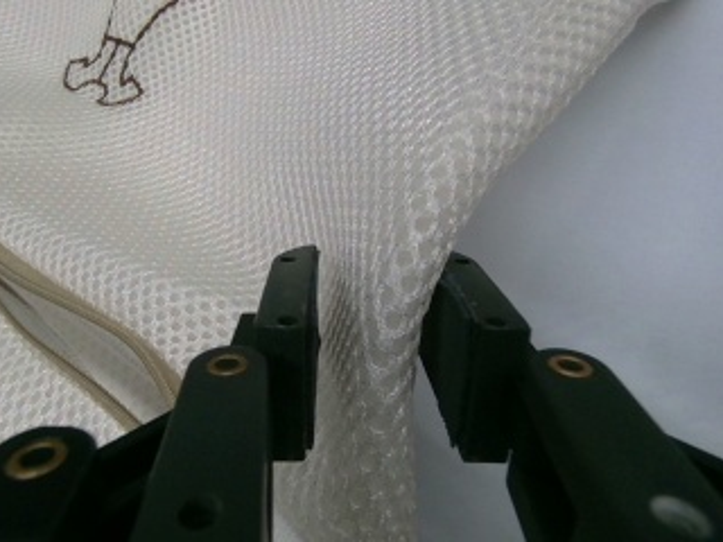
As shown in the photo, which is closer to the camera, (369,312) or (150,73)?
(369,312)

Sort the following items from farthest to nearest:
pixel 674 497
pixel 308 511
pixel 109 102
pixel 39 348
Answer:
pixel 109 102 → pixel 39 348 → pixel 308 511 → pixel 674 497

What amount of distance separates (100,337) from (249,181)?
0.229 ft

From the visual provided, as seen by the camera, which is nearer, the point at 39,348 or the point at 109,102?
the point at 39,348

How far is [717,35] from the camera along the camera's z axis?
0.588 feet

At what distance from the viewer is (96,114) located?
193 millimetres

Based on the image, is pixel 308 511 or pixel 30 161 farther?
pixel 30 161

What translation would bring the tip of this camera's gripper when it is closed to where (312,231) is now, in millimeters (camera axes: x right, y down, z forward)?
(-15, -18, 26)

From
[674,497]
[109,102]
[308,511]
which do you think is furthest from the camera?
[109,102]

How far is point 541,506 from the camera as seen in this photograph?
0.065m

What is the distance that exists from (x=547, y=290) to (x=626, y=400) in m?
0.081

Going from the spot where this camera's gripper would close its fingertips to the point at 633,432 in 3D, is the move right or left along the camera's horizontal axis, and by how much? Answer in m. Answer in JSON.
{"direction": "right", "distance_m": 0.031}

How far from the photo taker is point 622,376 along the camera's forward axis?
131 millimetres

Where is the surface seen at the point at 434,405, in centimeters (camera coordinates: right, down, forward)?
(1.6, 3.1, 11.3)

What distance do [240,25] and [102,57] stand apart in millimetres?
63

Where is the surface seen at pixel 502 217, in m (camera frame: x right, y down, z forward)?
(0.043, -0.016, 0.155)

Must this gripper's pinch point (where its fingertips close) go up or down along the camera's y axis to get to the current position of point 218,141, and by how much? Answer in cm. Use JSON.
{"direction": "up", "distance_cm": 5.5}

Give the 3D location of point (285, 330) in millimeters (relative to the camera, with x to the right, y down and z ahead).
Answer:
(-12, 9, 74)

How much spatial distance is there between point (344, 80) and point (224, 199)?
2.27 inches

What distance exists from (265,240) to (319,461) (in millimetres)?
76

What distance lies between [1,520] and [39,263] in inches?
4.99

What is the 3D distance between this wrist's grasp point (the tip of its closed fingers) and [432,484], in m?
0.051

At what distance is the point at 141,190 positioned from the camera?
0.173 meters

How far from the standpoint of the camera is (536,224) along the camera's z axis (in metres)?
0.153

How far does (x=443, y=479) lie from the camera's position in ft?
0.407

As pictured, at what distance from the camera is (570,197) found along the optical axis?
15.6cm

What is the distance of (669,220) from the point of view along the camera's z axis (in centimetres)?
14.9
